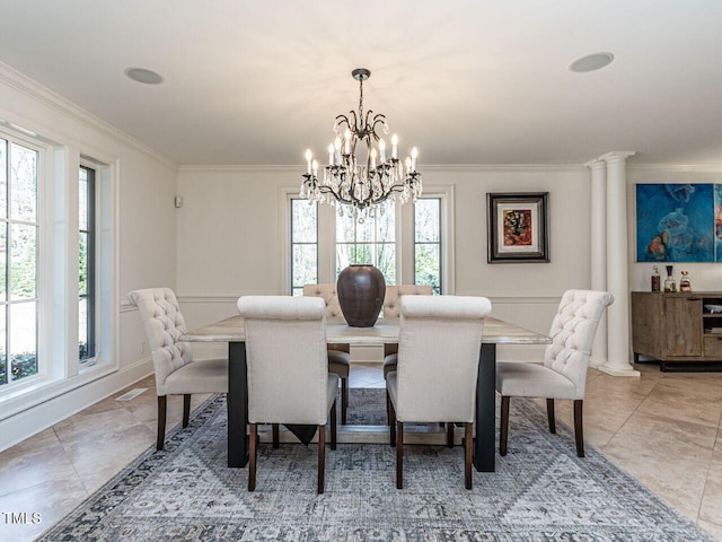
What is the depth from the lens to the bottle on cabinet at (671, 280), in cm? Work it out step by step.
Opposite edges: (670, 265), (670, 292)
True size across the view ≈ 30.7 cm
Size in the image = 292 − 265 = 27 px
Focal length ≈ 410 px
Distance from the camera = focal length × true size ÷ size in the image = 410 × 30.7 ÷ 27 = 466.2 cm
